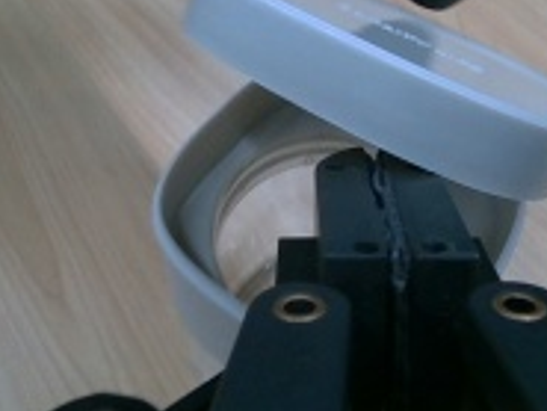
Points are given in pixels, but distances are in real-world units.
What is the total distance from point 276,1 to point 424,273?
4.5cm

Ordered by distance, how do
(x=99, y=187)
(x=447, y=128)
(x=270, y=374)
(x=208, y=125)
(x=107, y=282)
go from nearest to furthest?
(x=270, y=374) → (x=447, y=128) → (x=208, y=125) → (x=107, y=282) → (x=99, y=187)

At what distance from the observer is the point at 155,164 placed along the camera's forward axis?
0.272 meters

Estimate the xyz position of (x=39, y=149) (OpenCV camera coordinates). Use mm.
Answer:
(-96, -24, 274)

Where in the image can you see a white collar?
(187, 246)

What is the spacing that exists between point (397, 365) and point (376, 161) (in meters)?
0.040

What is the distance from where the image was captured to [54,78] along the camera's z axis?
29.4 centimetres

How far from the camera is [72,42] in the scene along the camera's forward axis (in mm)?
306

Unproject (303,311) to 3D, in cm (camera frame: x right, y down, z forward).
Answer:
(0.3, 1.2, 7.3)

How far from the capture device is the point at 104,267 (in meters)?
0.247

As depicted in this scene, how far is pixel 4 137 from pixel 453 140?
232 mm

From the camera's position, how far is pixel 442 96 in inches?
3.48

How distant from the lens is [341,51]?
0.297 ft

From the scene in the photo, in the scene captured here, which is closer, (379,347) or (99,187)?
(379,347)

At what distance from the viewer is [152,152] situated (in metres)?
0.275

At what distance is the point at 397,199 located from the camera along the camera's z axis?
9.0 cm

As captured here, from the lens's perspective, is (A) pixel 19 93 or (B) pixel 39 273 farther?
(A) pixel 19 93

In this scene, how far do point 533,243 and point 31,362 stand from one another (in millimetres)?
193
